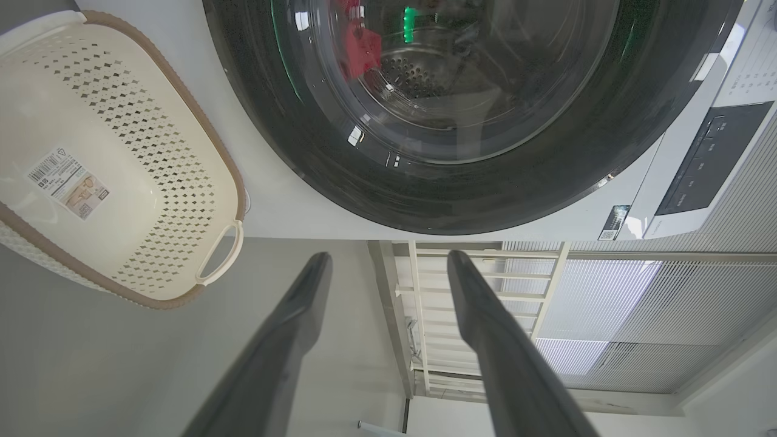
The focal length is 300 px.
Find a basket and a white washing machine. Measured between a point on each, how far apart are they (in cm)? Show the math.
Basket: pixel (122, 201), depth ≈ 40.8 cm
White washing machine: pixel (484, 120), depth ≈ 36.4 cm
Offset across the image ≈ 50.5 cm
Depth offset = 40.8 - 36.4 = 4.4 cm
Distance = √(offset across the image² + depth offset²) = √(50.5² + 4.4²) = 50.7 cm
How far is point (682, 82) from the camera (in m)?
0.255
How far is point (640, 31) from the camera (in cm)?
25.1
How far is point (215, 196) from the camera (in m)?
0.453
